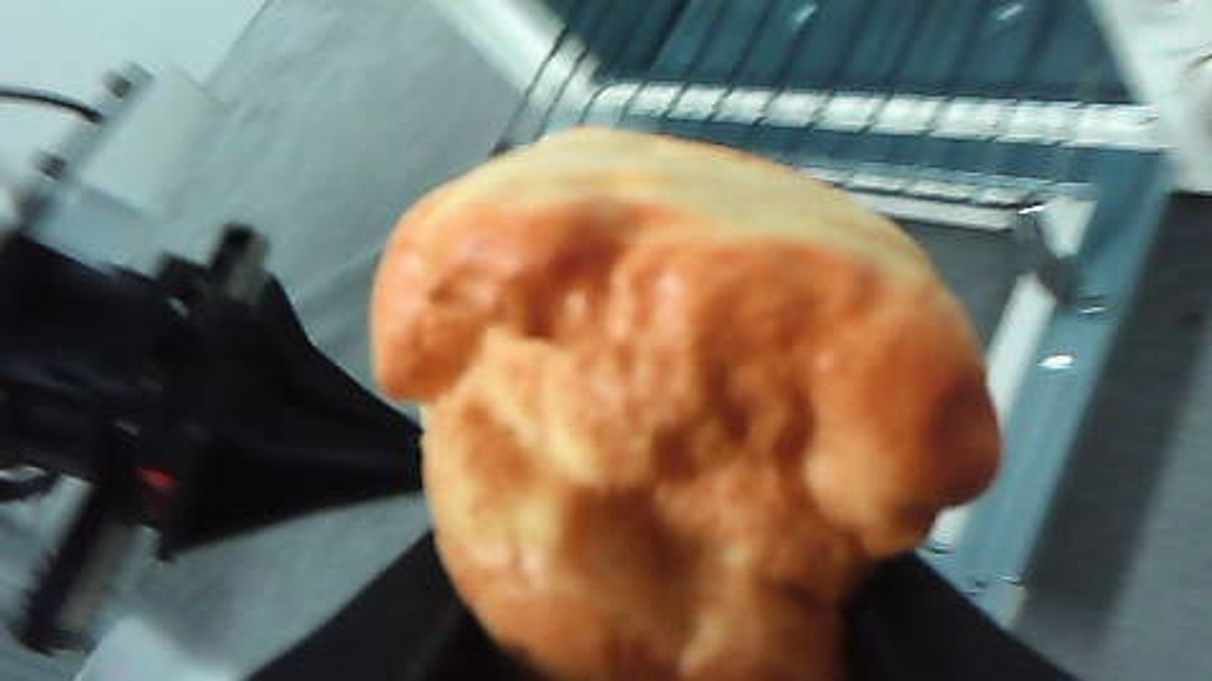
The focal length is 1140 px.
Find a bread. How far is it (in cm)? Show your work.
Location: (682, 428)
Endpoints: (385, 253), (872, 562)
Size in pixels = sqrt((872 - 385)^2 + (562 - 253)^2) = 577 px
Actual size: about 4.3 cm
Distance from the camera = focal length * actual size / size in pixels = 1140 * 4.3 / 577 = 8.5 cm
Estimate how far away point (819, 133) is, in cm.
46.0
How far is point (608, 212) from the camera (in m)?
0.086
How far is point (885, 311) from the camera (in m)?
0.084
